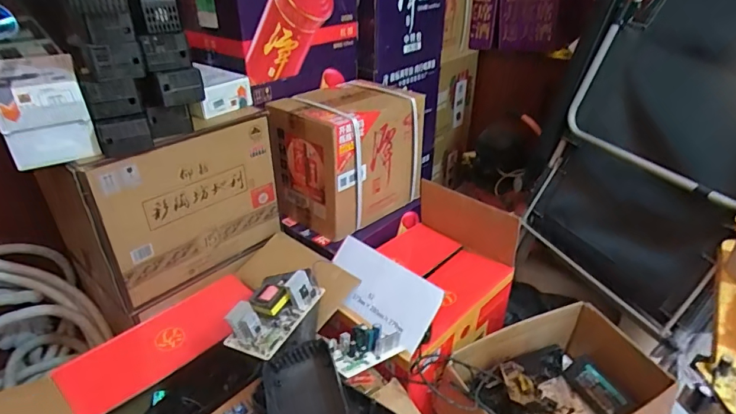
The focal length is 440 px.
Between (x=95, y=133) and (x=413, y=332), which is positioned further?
(x=413, y=332)

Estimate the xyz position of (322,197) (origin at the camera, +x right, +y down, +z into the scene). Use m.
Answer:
(-0.106, -0.021, 1.023)

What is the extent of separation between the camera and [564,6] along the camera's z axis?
4.586 feet

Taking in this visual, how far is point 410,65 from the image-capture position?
1294 millimetres

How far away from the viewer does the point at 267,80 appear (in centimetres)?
100.4

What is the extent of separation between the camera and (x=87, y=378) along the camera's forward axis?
76.8 cm

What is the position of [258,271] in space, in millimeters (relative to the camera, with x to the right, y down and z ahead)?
(-252, 148, 1019)

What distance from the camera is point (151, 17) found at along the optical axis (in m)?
0.685

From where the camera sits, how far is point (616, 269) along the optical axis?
1029 mm

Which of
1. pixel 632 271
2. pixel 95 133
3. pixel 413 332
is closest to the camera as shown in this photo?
pixel 95 133

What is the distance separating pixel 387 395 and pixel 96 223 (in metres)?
0.563

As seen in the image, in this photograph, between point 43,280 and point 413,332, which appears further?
point 43,280

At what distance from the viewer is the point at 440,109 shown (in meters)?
1.572

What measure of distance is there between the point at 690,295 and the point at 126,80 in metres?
1.098

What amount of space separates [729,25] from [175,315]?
1.267 meters

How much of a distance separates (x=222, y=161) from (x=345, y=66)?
0.449m

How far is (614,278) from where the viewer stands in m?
1.026

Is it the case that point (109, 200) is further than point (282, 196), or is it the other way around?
point (282, 196)

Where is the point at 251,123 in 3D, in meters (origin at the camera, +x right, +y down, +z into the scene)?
(-0.239, -0.172, 0.910)

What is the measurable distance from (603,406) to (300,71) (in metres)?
1.019

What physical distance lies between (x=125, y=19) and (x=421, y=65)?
2.835ft

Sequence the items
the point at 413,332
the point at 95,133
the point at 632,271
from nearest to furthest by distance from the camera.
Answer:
the point at 95,133 → the point at 413,332 → the point at 632,271

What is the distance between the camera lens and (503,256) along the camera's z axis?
102.3 centimetres
